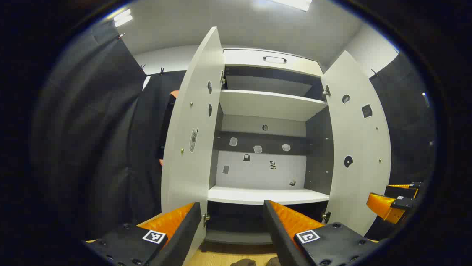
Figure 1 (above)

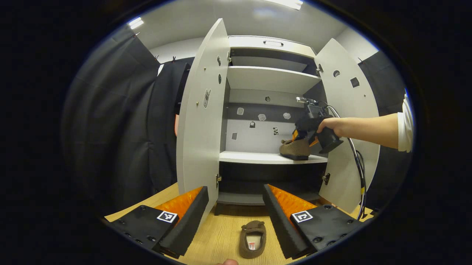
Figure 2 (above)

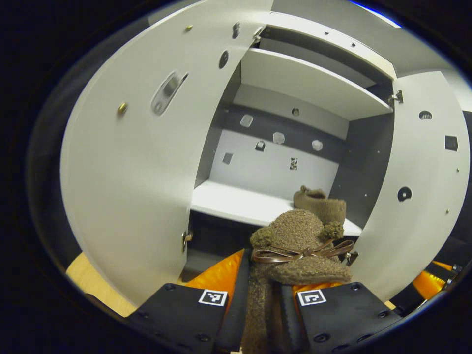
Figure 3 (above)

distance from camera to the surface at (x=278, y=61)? 33.4 centimeters
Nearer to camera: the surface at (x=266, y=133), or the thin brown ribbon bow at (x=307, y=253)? the thin brown ribbon bow at (x=307, y=253)
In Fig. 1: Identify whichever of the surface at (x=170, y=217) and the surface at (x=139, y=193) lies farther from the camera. the surface at (x=139, y=193)
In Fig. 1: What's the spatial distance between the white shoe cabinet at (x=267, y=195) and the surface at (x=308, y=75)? 65.6 centimeters
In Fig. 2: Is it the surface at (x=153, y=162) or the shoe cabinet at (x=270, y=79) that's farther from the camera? the surface at (x=153, y=162)
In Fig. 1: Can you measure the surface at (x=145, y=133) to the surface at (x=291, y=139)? 107.5 centimeters
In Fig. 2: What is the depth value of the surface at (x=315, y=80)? 45.1 centimeters
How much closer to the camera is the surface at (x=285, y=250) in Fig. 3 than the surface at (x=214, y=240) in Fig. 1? 27.5 centimeters
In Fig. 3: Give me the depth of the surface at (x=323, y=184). 61.2 centimeters
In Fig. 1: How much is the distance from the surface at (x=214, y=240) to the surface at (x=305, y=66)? 98.0 centimeters
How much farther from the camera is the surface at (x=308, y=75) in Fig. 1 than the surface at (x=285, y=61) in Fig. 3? 20.8 centimeters
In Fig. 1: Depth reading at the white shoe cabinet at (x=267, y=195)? 49.4 centimeters
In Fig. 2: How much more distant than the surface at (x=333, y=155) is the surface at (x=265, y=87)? 30.3 centimeters
